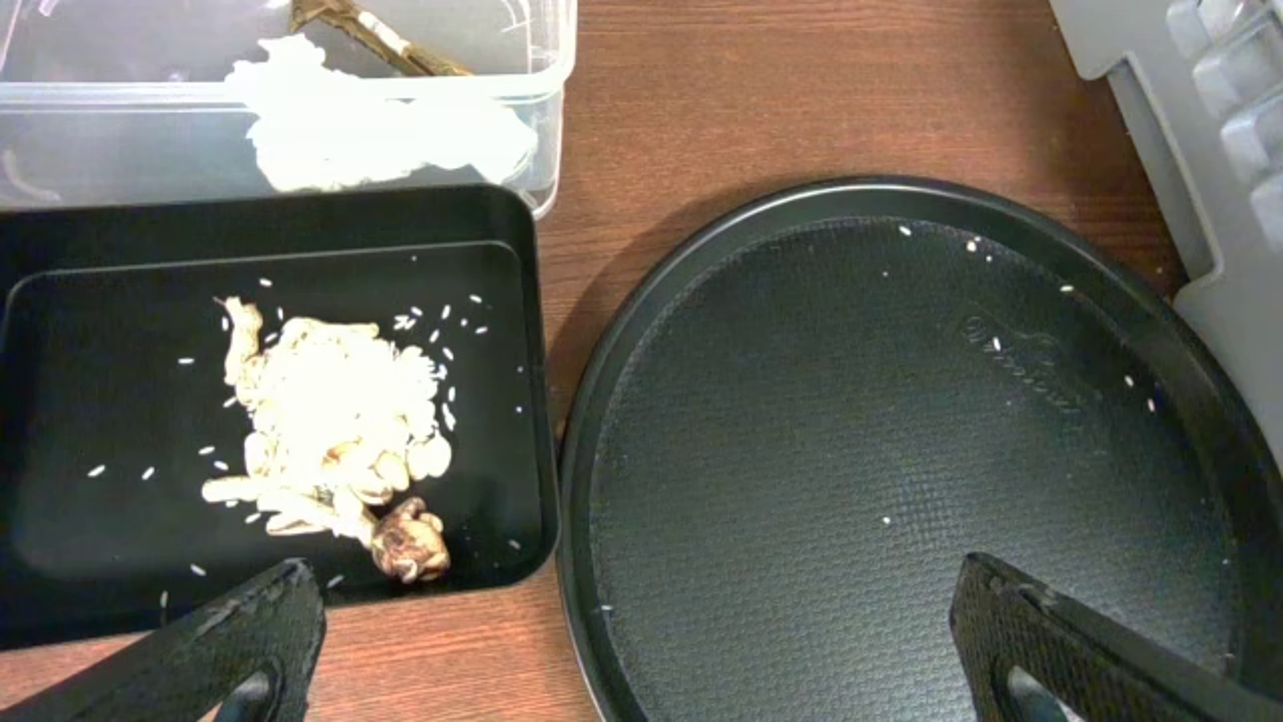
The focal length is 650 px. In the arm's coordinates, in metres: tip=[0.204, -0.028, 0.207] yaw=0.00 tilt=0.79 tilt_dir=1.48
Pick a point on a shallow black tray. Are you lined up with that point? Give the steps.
Shallow black tray: pixel (113, 271)
Going straight down, the gripper lands at: (599, 584)
Offset right in the picture ≈ -0.247 m
Offset up in the picture ≈ 0.146 m
Picture right, in the arm's axes = (cos(yaw), sin(yaw)) = (cos(0.00), sin(0.00)) = (1.000, 0.000)
Picture up, in the arm's axes = (-sin(yaw), cos(yaw)) = (0.000, 1.000)
Move = offset right × picture right + offset up × picture up = -0.247 × (1.000, 0.000) + 0.146 × (0.000, 1.000) = (-0.247, 0.146) m
Goal = tip + move = (0.204, -0.028) + (-0.247, 0.146) = (-0.043, 0.118) m
Length of the move = √((-0.247)² + 0.146²) = 0.287 m
Lined up (within 0.02 m)? 0.287 ≥ 0.02, so no
